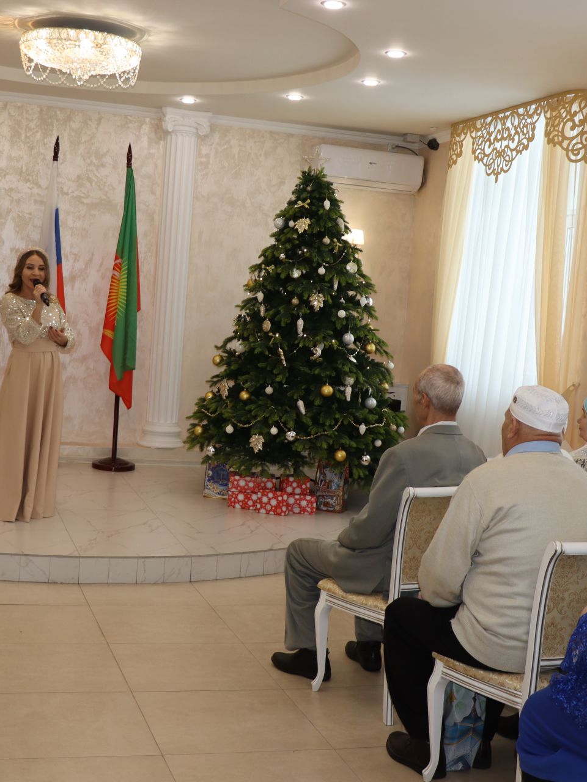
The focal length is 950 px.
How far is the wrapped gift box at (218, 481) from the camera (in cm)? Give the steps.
Edges: (216, 463), (216, 498)
Real span ≈ 26.1 cm
Span in pixels = 498 - 463 = 35 px
Distance from the camera = focal length × real span / span in pixels = 950 × 26.1 / 35 = 708.4 cm
